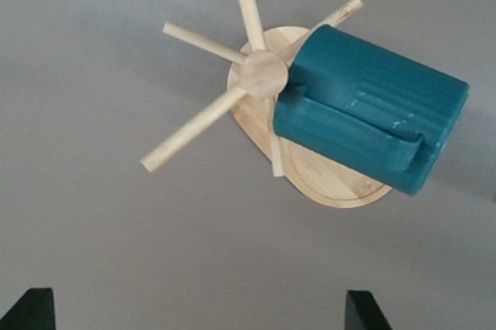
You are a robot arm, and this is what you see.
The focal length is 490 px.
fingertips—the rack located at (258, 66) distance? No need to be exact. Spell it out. five inches
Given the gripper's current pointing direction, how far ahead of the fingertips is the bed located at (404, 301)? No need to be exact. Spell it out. no bed visible
